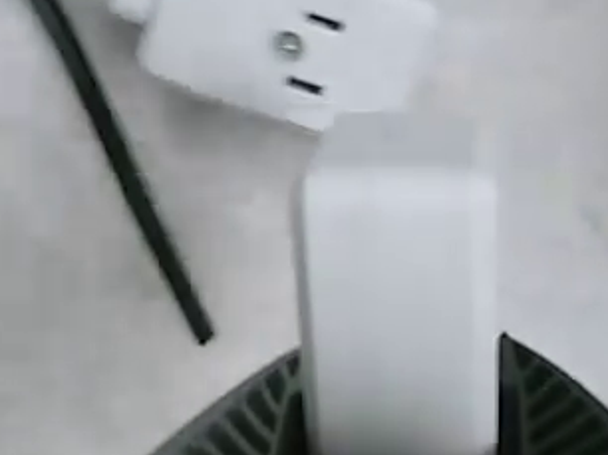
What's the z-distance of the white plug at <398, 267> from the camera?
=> It's roughly 0.097 meters from the lens.
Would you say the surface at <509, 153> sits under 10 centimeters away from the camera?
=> No.
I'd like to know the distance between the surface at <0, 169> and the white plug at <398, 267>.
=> Straight line: 0.128 meters.
